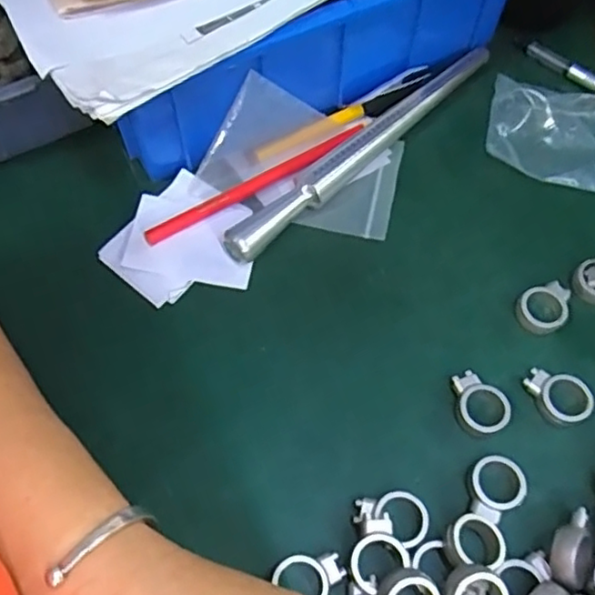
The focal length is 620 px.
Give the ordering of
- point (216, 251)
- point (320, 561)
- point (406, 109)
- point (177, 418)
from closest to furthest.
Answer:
point (320, 561)
point (177, 418)
point (216, 251)
point (406, 109)

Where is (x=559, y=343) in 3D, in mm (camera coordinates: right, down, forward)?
(144, 25, 339)

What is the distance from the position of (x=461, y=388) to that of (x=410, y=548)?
0.085 metres

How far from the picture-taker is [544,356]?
33.5 cm

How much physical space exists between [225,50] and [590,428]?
273 mm

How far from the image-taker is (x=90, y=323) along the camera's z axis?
13.75 inches

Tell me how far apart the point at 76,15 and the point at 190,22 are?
61mm

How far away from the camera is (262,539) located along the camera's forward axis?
0.937 feet

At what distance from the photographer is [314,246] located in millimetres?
369

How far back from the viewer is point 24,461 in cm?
21.3

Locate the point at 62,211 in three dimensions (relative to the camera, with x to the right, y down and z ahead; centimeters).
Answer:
(-14.7, -5.4, 38.5)

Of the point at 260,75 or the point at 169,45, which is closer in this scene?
the point at 169,45

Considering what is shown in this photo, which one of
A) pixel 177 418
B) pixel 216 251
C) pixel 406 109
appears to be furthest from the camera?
pixel 406 109

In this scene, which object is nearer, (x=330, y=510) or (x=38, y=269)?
(x=330, y=510)

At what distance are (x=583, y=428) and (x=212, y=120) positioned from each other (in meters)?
0.268

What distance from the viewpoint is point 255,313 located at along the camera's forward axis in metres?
0.349

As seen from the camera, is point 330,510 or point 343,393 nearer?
point 330,510

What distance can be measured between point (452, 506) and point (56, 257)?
0.262 m

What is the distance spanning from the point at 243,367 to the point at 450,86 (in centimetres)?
23.8

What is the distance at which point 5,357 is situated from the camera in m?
0.248

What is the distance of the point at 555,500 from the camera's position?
0.981 ft

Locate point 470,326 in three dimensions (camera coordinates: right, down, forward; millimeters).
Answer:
(97, 16, 343)

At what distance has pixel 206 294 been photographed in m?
0.355
